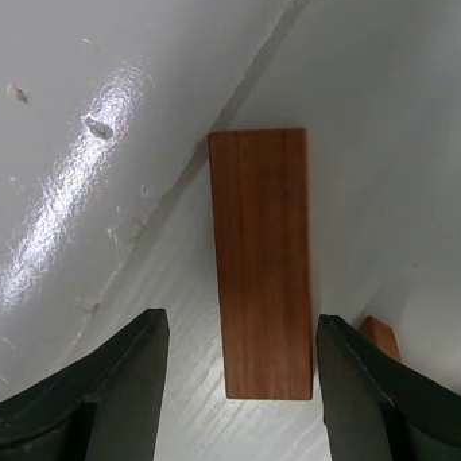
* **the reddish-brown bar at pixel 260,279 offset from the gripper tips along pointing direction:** 0.02 meters
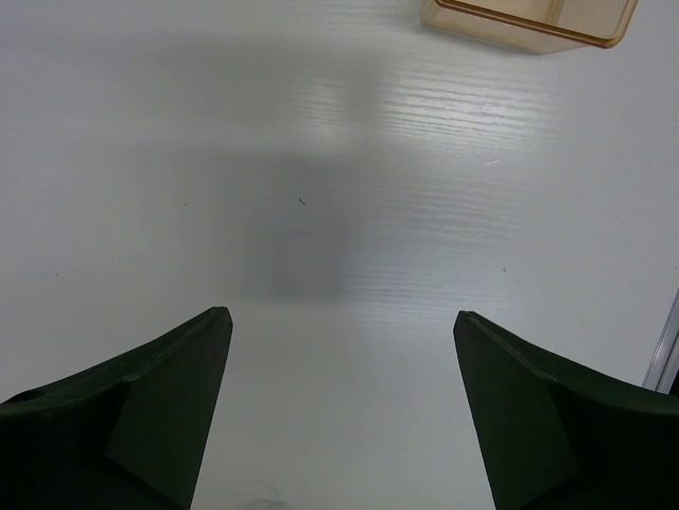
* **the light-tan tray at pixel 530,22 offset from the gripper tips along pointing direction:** 0.10 meters
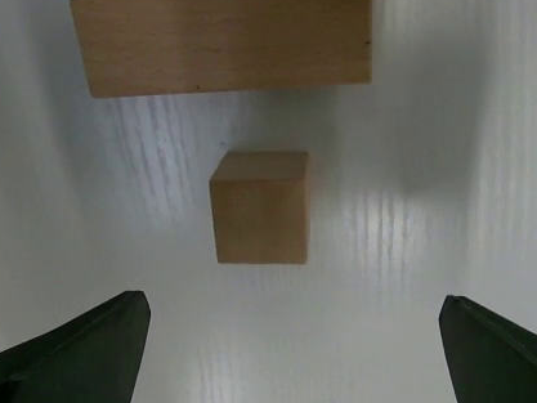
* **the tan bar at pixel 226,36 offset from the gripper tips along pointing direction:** 0.06 meters
